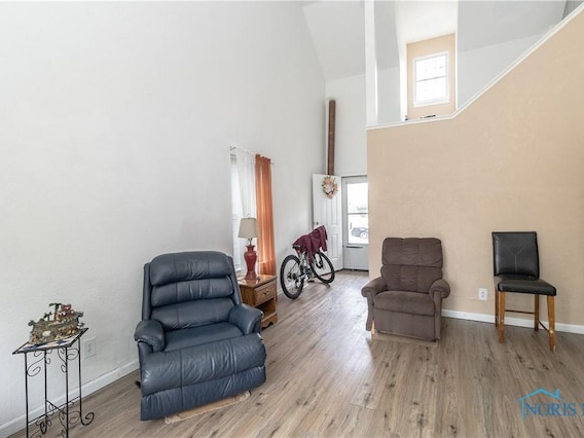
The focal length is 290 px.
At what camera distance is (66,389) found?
2.07 m

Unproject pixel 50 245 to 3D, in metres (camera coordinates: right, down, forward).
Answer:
(-1.70, 0.19, 2.14)

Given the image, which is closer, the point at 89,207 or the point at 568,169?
the point at 89,207

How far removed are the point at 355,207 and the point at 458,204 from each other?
3.21m

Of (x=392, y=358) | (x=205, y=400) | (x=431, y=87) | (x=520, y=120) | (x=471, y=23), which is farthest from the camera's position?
(x=431, y=87)

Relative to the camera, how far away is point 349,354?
279 centimetres

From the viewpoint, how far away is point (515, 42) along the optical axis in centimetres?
519

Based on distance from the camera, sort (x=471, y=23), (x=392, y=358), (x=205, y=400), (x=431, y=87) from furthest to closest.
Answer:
(x=431, y=87)
(x=471, y=23)
(x=392, y=358)
(x=205, y=400)

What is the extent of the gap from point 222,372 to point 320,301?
2.55 m

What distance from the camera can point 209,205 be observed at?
352cm

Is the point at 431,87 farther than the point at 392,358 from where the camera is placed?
Yes

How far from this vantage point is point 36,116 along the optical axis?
208 cm

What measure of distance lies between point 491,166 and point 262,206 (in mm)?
2962

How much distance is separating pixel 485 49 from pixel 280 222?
502 cm

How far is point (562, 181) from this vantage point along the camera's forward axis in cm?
302

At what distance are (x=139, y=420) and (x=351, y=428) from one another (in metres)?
1.41

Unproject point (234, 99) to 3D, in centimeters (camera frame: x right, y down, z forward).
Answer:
(-75, -159, 394)

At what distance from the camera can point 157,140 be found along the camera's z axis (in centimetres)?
292

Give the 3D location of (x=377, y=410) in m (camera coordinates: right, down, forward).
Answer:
(0.59, 1.30, 1.98)

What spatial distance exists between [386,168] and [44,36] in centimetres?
351

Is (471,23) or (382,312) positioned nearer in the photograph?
(382,312)

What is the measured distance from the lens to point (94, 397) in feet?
7.55

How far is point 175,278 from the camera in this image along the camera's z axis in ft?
8.54
